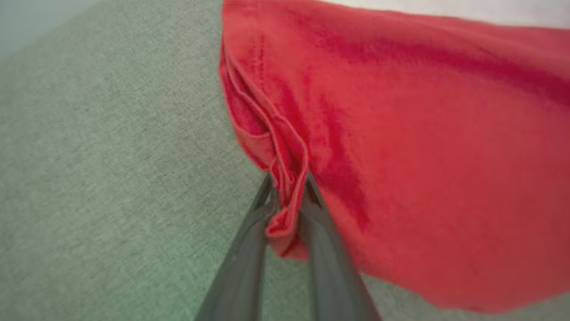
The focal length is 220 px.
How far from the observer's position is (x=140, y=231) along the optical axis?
0.100 metres

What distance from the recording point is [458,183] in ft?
0.343

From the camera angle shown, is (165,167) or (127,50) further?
(127,50)

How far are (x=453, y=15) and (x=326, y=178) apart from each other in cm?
13.4

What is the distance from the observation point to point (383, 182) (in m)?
0.106

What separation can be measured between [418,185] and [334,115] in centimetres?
5.4

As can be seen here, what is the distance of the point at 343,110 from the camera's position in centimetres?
11.6

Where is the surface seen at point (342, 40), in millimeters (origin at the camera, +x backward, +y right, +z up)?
(-124, 32, 67)

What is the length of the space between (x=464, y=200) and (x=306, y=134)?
0.082 meters

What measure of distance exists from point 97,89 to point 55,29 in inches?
2.61

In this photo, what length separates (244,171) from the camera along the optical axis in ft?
0.358

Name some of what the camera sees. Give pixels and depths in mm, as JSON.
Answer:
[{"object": "garment", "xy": [425, 155], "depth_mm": 110}]

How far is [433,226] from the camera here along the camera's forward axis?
98 mm

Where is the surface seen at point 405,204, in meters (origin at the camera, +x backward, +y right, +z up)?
(-0.102, 0.057, -0.021)

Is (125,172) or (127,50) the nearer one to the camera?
(125,172)

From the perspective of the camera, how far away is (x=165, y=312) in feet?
0.300

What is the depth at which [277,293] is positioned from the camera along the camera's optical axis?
9.4 cm

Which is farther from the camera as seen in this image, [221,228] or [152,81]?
[152,81]
